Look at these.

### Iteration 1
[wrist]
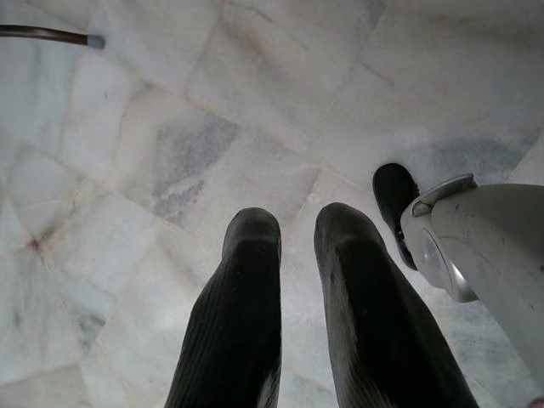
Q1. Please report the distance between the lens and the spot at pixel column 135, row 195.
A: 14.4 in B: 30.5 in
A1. B

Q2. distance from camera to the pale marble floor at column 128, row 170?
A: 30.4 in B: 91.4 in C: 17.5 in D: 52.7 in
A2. A

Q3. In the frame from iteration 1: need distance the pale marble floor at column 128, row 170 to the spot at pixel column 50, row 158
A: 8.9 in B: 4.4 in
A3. A


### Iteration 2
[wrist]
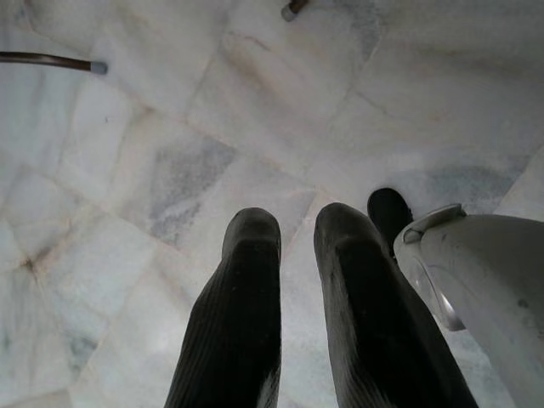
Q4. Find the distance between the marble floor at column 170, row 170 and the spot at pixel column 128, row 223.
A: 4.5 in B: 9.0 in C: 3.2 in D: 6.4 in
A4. D

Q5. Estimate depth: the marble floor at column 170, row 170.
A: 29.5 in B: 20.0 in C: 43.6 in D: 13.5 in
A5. A

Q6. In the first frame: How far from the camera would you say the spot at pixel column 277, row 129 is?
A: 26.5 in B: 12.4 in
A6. A

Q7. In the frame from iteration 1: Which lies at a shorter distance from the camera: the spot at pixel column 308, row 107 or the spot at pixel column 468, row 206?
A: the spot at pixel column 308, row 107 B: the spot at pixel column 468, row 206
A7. B


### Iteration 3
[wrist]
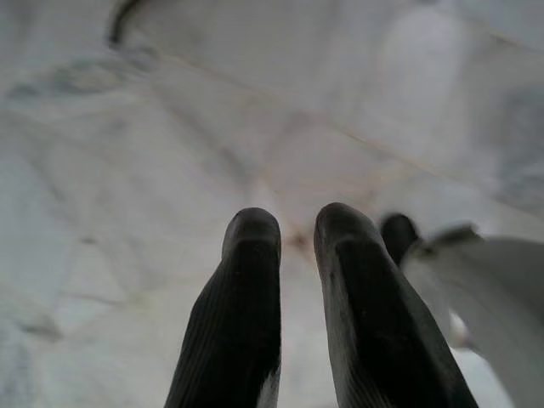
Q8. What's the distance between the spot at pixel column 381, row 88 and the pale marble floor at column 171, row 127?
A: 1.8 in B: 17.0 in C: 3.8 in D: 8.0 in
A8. B

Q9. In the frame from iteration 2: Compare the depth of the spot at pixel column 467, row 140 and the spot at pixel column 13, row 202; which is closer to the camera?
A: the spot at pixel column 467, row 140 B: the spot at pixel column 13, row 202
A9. A

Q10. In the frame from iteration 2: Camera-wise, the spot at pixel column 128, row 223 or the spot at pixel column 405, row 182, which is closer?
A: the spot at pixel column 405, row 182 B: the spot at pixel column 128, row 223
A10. A

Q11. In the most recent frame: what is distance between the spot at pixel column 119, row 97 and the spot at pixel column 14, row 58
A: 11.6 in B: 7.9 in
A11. A

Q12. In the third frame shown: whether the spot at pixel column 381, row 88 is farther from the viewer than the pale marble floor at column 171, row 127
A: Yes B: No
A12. B

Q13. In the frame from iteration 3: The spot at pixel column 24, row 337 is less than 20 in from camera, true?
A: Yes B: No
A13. B

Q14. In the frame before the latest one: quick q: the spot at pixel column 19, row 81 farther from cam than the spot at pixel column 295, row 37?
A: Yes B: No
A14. A

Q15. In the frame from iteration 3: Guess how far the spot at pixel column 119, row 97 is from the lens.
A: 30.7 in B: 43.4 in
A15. A

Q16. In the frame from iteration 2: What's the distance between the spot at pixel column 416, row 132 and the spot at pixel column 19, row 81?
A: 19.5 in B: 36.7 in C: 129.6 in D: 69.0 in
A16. B

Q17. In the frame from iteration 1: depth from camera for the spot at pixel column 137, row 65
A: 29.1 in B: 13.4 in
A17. A

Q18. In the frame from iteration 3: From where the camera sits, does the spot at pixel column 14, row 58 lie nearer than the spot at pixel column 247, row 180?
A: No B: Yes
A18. A

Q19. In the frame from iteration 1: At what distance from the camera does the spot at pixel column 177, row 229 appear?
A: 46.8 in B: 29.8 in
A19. B

